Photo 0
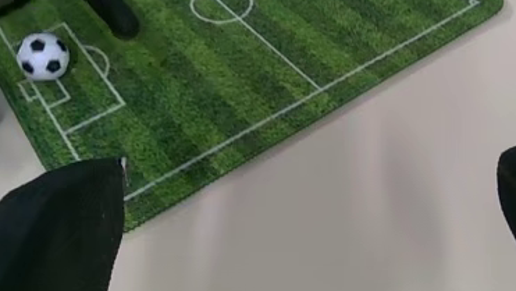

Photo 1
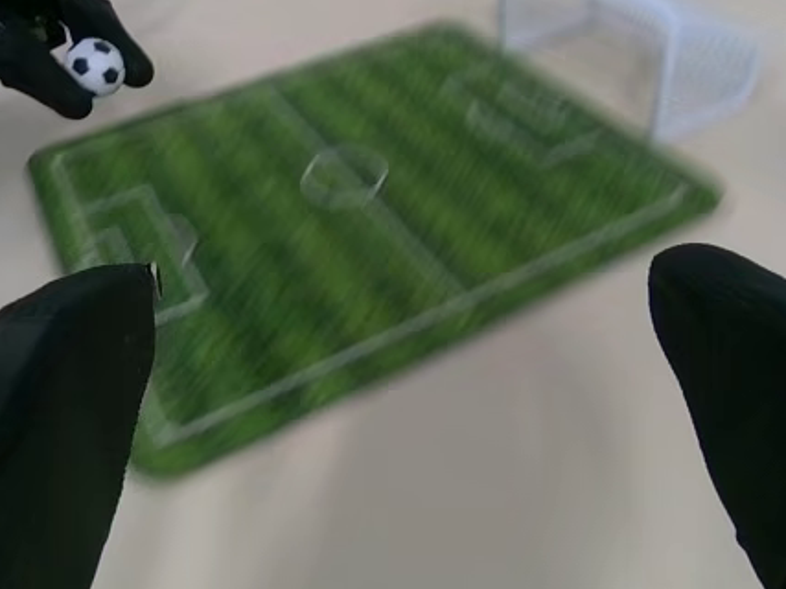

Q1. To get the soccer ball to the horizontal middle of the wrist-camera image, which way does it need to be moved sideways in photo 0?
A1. right

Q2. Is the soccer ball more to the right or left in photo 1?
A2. left

